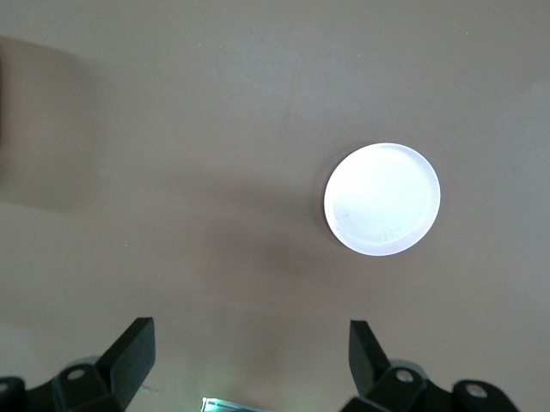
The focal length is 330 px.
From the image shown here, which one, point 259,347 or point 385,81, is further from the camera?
point 259,347

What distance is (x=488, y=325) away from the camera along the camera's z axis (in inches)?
23.65

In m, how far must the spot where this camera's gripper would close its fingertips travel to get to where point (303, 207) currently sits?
0.399

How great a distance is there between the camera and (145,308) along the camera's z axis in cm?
60.4

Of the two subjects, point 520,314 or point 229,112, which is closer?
point 229,112

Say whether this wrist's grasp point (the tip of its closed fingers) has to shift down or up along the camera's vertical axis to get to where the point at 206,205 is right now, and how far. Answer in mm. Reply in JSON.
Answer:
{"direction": "up", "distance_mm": 63}

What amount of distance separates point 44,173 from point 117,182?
12.3cm

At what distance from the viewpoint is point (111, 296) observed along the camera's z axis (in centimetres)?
60.0

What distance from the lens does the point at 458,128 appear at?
1.707ft

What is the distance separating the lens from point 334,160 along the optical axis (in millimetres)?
536

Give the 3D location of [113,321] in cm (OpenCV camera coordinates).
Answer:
(-30.3, 21.2, 61.2)

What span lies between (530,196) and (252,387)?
1.974ft

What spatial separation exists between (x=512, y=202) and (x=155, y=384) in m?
0.728

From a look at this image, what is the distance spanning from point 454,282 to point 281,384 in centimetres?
37.4

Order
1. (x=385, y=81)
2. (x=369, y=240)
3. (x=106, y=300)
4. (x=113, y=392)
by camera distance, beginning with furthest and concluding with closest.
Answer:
(x=106, y=300) → (x=369, y=240) → (x=385, y=81) → (x=113, y=392)

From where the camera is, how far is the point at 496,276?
57.8 centimetres

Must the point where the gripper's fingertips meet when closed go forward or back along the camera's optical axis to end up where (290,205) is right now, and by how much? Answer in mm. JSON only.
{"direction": "forward", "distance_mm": 391}

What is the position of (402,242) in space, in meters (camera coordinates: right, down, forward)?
(0.212, 0.059, 0.560)

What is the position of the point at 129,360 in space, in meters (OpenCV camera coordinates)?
(-0.055, 0.057, 0.124)

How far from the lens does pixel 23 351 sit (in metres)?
0.629

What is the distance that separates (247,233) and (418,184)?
0.294 meters

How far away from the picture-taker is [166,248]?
57.6 centimetres

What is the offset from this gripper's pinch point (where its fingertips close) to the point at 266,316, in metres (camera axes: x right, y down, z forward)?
(-0.008, 0.138, 0.440)

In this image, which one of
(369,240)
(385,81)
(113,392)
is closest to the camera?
(113,392)

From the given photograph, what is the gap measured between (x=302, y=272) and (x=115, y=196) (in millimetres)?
344

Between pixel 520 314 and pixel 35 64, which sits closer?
pixel 35 64

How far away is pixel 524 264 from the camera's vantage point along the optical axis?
0.571 m
